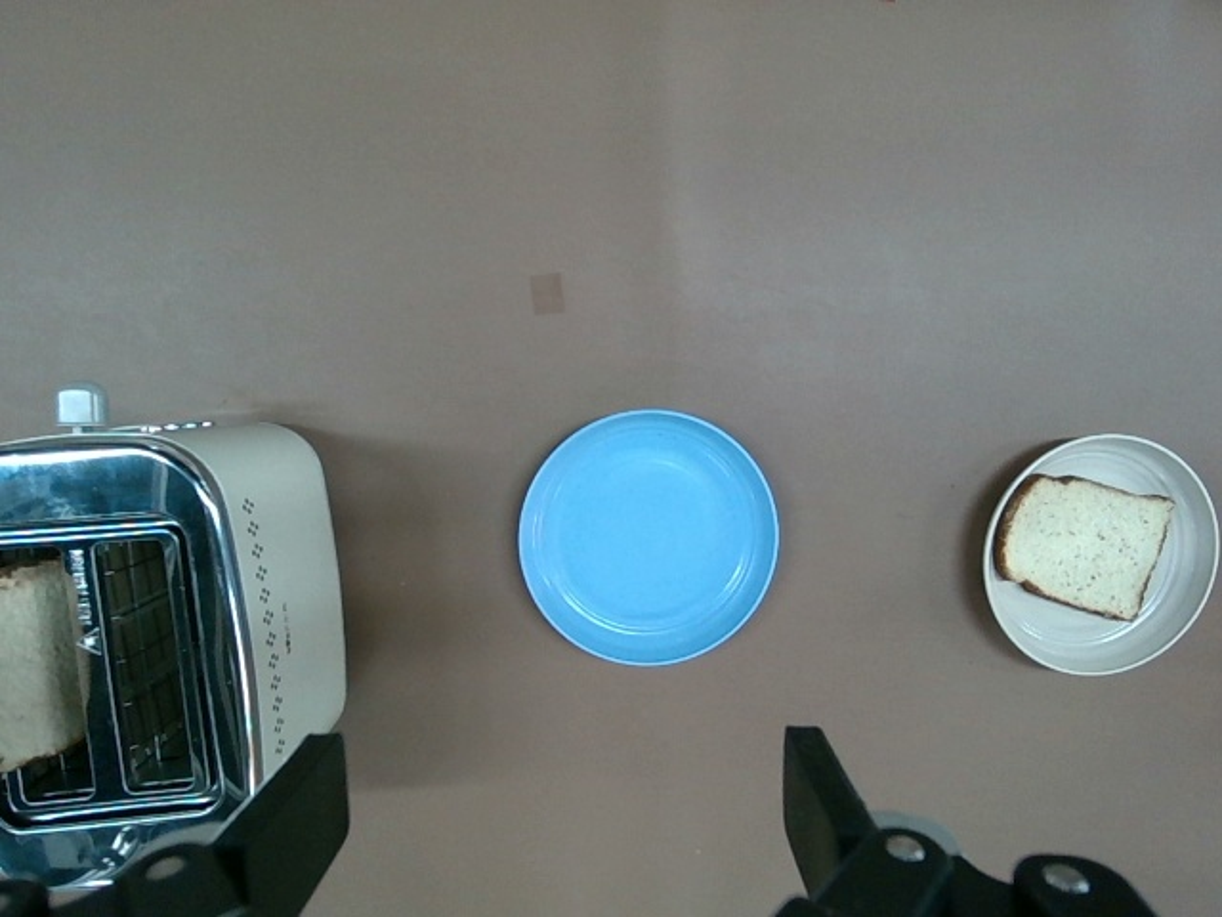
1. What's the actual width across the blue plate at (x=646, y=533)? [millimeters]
around 199 millimeters
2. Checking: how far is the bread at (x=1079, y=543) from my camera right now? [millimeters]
around 591 millimeters
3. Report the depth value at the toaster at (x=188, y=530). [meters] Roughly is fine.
around 0.39 meters
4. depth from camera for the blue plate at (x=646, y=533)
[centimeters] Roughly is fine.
around 58 centimeters
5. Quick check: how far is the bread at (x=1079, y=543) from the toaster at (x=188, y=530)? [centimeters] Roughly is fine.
around 63 centimeters
